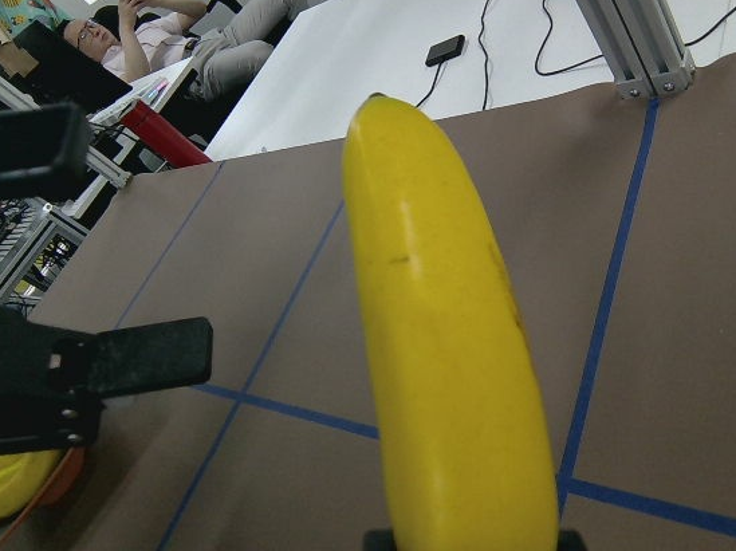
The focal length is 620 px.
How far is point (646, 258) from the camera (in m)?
0.503
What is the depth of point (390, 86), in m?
1.185
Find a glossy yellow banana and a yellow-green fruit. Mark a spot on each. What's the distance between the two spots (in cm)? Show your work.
Glossy yellow banana: pixel (464, 443), depth ≈ 13.0 cm
Yellow-green fruit: pixel (18, 476), depth ≈ 72.1 cm
Offset across the image ≈ 53.9 cm
Depth offset = 72.1 − 13.0 = 59.1 cm
Distance = √(offset across the image² + depth offset²) = √(53.9² + 59.1²) = 80.0 cm
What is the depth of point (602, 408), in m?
0.451
